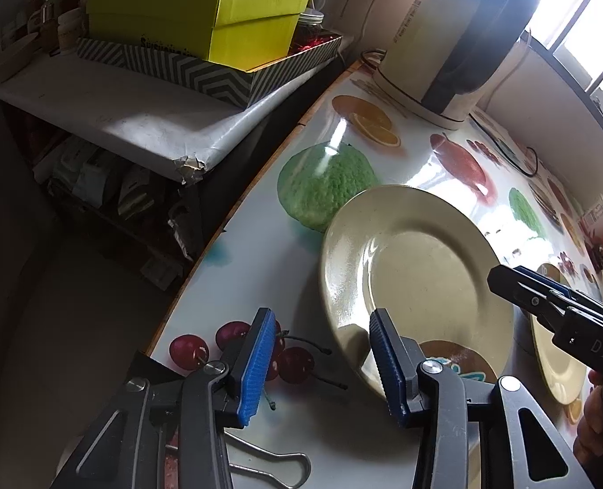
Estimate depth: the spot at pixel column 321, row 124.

217 millimeters from the camera.

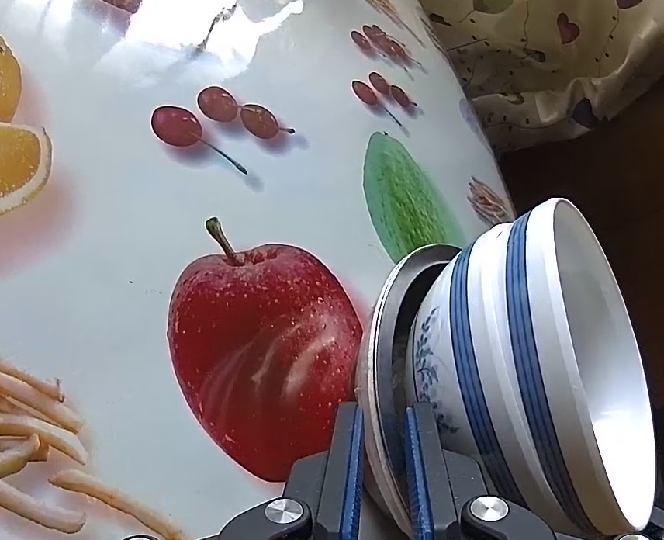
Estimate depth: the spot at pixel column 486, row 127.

615 millimeters from the camera.

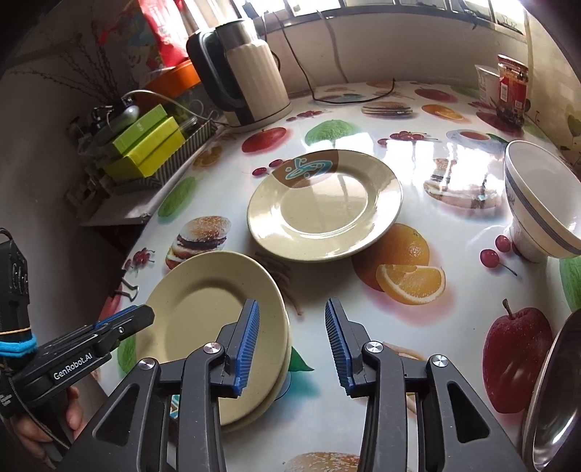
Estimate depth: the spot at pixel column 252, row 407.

98 millimeters from the camera.

